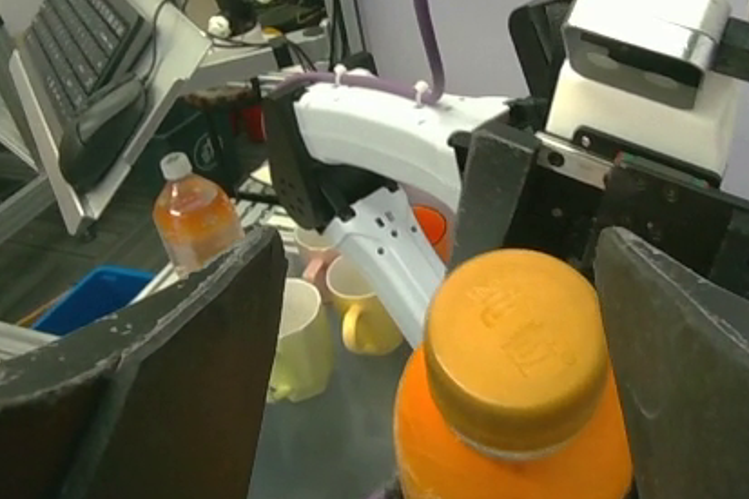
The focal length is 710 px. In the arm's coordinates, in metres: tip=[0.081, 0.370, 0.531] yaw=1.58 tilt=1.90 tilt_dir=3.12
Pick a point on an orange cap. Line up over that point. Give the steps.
Orange cap: pixel (514, 342)
Spot straight below the gripper: (439, 280)
Gap right in the image ≈ 0.015 m
Gap up in the image ≈ -0.015 m
Image right, in the arm's axes = (cos(yaw), sin(yaw)) = (cos(1.58), sin(1.58)) = (-0.009, 1.000)
Image up, in the arm's axes = (-sin(yaw), cos(yaw)) = (-1.000, -0.009)
Move = gap right * image right + gap up * image up = 0.015 * (-0.009, 1.000) + (-0.015) * (-1.000, -0.009) = (0.015, 0.015) m
New position = tip + move = (0.081, 0.370) + (0.015, 0.015) = (0.096, 0.385) m
Length of the move = sqrt(0.015^2 + 0.015^2) = 0.021 m
Lined up already (within 0.02 m)? 0.021 >= 0.02, so no
